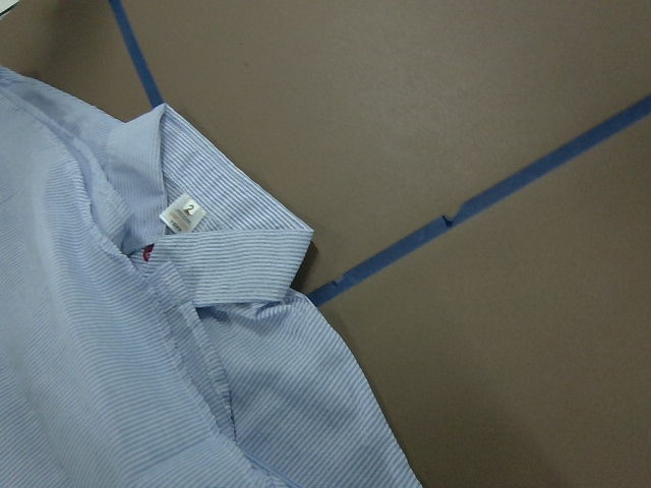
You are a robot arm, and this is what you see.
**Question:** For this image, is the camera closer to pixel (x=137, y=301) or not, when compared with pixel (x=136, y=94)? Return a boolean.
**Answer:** true

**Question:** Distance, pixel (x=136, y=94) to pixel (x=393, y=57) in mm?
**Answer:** 201 millimeters

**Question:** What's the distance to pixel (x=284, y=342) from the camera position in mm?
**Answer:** 260 millimeters

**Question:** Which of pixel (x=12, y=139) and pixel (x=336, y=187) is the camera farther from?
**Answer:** pixel (x=12, y=139)

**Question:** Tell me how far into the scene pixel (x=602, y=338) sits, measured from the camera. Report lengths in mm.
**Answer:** 232 millimeters

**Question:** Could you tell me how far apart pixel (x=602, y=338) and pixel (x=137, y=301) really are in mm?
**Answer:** 267 millimeters

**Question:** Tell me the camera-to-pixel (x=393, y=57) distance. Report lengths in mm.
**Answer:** 318 millimeters

